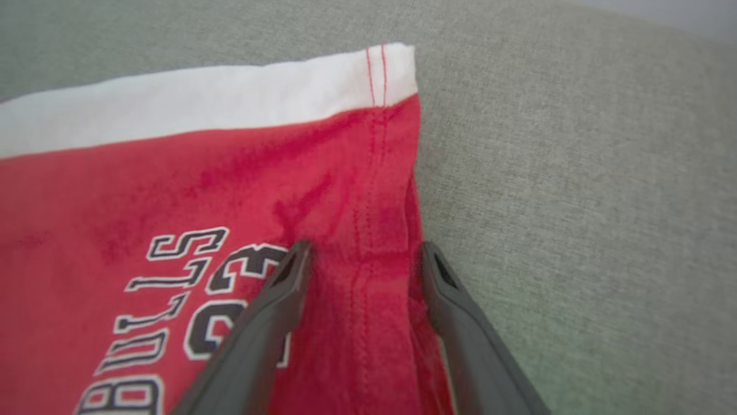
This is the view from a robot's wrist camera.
Q: Nearer to camera: pixel x=139, y=15, or pixel x=667, y=374?
A: pixel x=667, y=374
Q: depth of pixel x=67, y=15
[mm]
A: 152
Q: Depth of pixel x=183, y=37 from the viewer? [mm]
A: 128
Q: For the log: distance between pixel x=183, y=37 and pixel x=67, y=15? [mm]
A: 101
